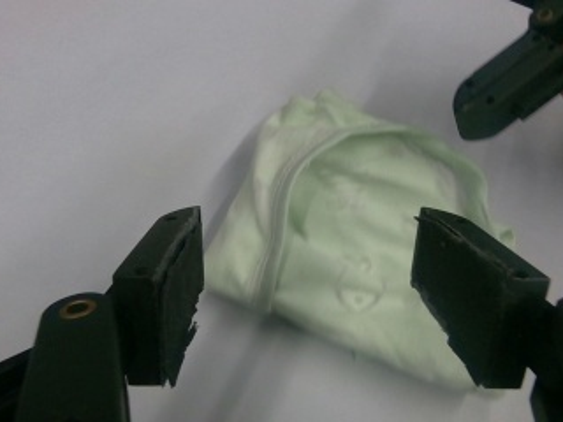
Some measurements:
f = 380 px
Q1. Who's farther from the camera here, the garment near [343, 255] or the spot at pixel [25, 90]? Tell me briefly.
A1. The spot at pixel [25, 90], by depth.

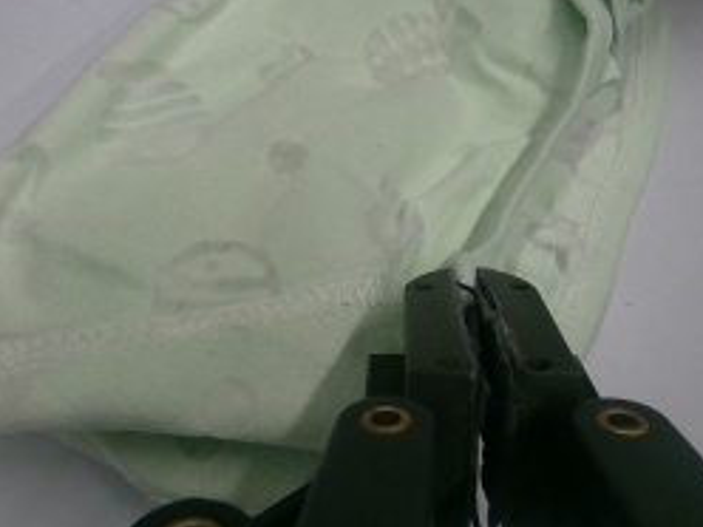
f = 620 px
Q2. Who's farther from the camera here, the spot at pixel [284, 225] or the spot at pixel [514, 225]? Tell me briefly.
A2. The spot at pixel [514, 225], by depth.

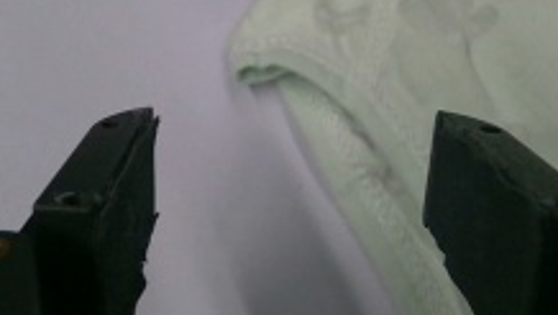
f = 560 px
Q3. Who's farther from the camera here, the spot at pixel [472, 113] or the spot at pixel [144, 180]? Tell me briefly.
A3. The spot at pixel [472, 113], by depth.

